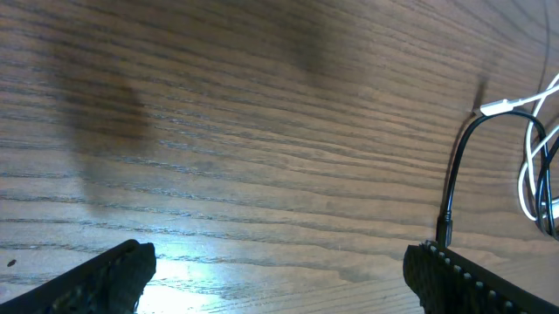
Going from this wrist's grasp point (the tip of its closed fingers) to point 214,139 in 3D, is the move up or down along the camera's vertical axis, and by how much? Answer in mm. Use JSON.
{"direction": "up", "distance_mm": 42}

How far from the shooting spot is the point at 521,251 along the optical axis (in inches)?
11.31

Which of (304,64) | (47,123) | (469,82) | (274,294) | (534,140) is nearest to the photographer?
(47,123)

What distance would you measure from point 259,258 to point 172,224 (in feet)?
0.179

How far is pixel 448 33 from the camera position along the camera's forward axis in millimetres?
189

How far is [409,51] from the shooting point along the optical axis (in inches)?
7.05

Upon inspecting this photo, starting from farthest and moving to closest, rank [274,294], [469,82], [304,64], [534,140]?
[534,140] → [469,82] → [274,294] → [304,64]

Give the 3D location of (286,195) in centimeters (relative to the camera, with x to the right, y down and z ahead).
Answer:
(0.3, 2.2, 16.4)

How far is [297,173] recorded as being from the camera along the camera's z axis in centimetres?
16.4

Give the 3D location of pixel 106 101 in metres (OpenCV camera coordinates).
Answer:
(-0.074, -0.024, 0.119)

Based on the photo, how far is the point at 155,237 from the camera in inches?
5.46

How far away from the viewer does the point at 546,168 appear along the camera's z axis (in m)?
0.269

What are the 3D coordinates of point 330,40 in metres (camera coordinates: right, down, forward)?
(0.027, -0.064, 0.155)

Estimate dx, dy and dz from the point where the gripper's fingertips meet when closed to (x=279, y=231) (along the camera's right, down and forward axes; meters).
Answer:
(0.000, 0.010, 0.072)

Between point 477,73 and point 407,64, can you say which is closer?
point 407,64

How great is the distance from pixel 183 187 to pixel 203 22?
7.8 cm

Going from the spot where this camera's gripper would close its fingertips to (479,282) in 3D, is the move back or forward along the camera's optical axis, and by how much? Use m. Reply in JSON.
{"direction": "back", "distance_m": 0.026}

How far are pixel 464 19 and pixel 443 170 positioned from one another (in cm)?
10.7

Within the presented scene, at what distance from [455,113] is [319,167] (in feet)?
0.389

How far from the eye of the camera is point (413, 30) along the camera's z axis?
17.7cm

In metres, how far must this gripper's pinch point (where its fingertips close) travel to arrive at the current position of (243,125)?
0.073

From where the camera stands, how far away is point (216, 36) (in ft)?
0.432

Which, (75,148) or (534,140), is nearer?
(75,148)

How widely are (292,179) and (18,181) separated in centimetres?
12.3

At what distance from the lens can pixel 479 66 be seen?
20.8 centimetres

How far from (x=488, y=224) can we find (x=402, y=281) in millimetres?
105
